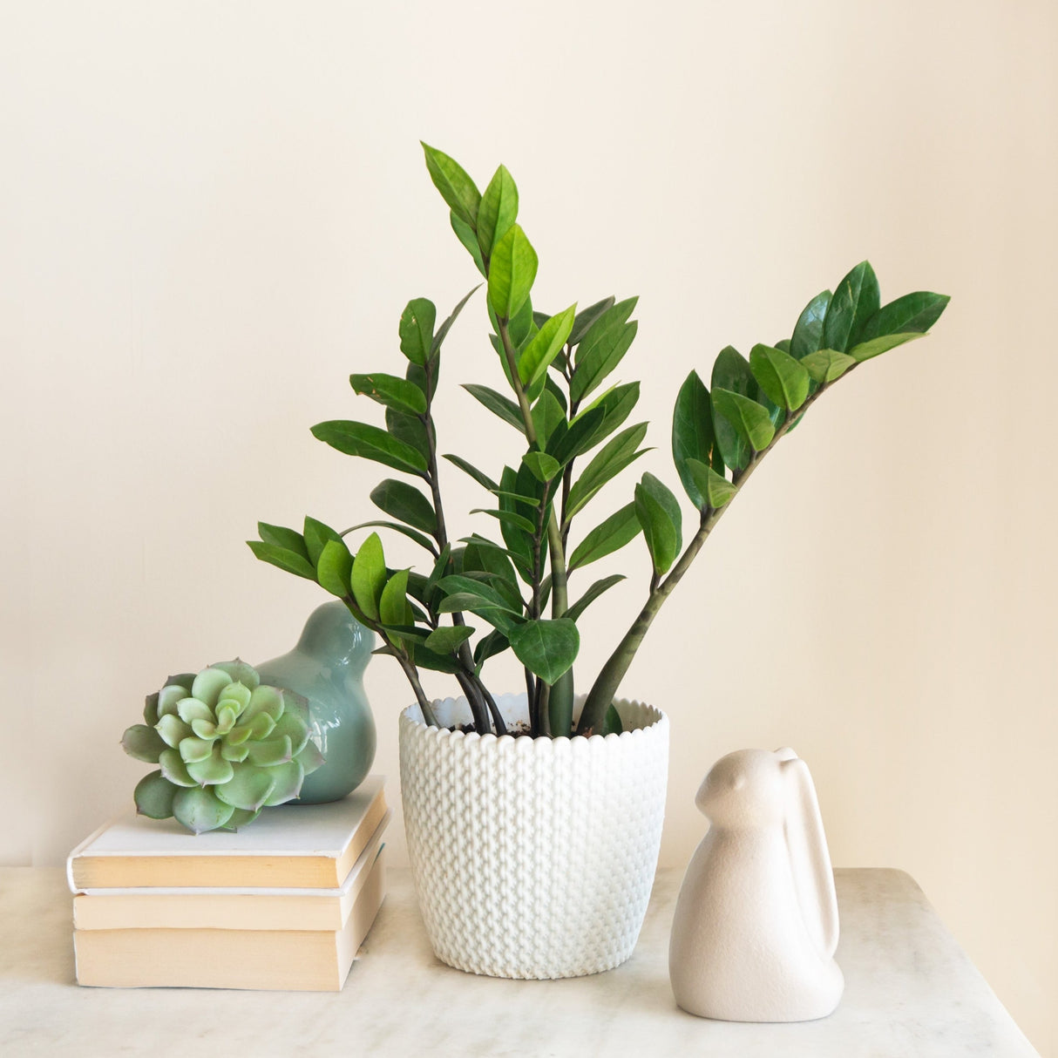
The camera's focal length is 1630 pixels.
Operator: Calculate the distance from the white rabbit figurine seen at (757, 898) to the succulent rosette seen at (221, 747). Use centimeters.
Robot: 33.3 cm
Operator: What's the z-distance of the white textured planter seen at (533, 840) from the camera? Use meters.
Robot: 0.955 m
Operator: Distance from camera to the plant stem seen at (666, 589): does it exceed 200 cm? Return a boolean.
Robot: false
